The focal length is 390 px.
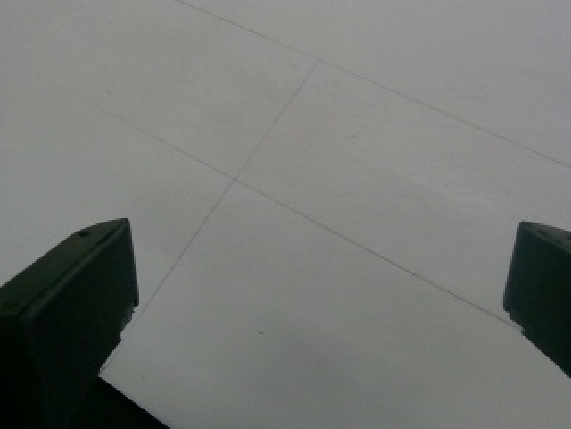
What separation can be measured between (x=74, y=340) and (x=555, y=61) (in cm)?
28.0

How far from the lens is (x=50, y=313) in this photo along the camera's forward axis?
0.207 feet

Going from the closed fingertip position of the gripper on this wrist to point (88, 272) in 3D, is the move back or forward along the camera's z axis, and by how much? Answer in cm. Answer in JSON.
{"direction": "back", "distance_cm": 3.8}

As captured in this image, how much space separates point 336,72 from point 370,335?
0.488ft

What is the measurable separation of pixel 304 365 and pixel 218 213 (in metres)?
0.083

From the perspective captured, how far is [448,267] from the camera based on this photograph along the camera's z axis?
0.184m

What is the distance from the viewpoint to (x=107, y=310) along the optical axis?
0.082m

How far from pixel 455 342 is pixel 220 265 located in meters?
0.112

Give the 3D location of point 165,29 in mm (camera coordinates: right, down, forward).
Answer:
(-76, -117, 243)

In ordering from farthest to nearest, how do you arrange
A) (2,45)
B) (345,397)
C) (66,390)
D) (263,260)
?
(2,45) → (263,260) → (345,397) → (66,390)

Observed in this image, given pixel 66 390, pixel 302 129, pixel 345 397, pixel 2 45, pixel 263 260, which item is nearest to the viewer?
pixel 66 390

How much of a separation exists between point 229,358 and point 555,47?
0.259m

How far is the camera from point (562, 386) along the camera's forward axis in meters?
0.164

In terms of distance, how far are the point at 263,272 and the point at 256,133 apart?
7.8 cm

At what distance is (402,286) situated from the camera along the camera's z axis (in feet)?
0.593

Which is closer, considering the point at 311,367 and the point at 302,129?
the point at 311,367

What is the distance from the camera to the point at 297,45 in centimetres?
23.7

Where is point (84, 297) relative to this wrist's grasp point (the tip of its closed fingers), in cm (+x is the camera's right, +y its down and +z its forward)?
(-4.6, 0.9, -3.9)

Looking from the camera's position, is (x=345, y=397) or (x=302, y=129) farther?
(x=302, y=129)

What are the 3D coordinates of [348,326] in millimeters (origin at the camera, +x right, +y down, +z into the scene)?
(28, 50, 174)

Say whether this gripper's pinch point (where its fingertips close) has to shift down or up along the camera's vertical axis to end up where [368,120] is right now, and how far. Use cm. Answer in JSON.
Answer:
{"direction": "up", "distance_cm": 5.8}

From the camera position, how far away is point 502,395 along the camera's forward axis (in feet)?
0.535

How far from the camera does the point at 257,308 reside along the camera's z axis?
17.8 centimetres

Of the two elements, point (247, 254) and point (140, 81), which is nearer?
point (247, 254)

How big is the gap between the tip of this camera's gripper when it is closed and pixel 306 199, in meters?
0.087

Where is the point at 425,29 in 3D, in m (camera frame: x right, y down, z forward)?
(0.087, -0.115, 0.241)

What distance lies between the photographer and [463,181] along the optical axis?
0.659 feet
